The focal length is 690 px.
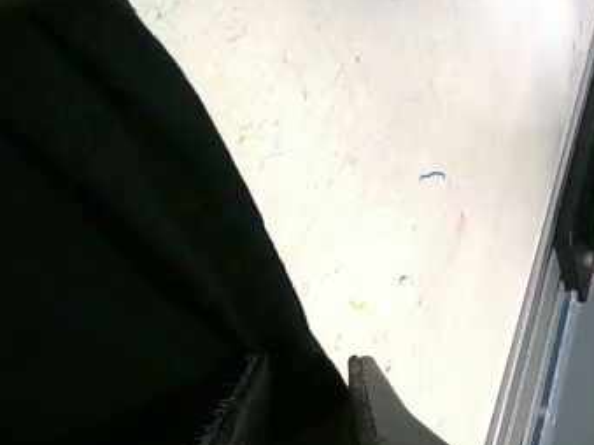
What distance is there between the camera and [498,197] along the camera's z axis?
32.6cm

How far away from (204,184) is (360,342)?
3.69 inches

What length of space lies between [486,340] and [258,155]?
0.190 m

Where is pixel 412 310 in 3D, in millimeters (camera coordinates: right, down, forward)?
(42, 32, 246)

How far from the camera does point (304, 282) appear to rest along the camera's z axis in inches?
7.31

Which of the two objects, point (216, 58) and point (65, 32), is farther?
point (216, 58)

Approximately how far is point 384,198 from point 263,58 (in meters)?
0.074

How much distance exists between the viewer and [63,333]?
11.9 cm

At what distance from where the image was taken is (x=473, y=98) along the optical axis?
0.294 m

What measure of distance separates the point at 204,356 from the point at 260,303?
0.057 feet

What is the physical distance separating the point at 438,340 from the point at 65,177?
18.4cm

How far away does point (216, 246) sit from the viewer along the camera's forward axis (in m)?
0.143

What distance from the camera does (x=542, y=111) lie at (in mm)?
393

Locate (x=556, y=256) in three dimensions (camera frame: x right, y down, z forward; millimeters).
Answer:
(161, 21, 414)

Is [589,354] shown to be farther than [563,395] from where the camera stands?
Yes

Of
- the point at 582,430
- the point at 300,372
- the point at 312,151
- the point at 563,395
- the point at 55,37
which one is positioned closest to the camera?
the point at 55,37

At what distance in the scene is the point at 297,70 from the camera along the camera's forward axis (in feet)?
0.600

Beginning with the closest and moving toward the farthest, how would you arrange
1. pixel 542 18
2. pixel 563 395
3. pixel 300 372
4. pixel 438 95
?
pixel 300 372
pixel 438 95
pixel 542 18
pixel 563 395

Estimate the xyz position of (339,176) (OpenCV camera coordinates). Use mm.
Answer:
(13, -13, 201)

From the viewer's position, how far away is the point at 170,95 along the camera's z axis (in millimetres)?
133

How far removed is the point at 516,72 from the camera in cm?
34.7

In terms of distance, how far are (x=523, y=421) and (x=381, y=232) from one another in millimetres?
194

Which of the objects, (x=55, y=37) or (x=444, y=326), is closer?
(x=55, y=37)
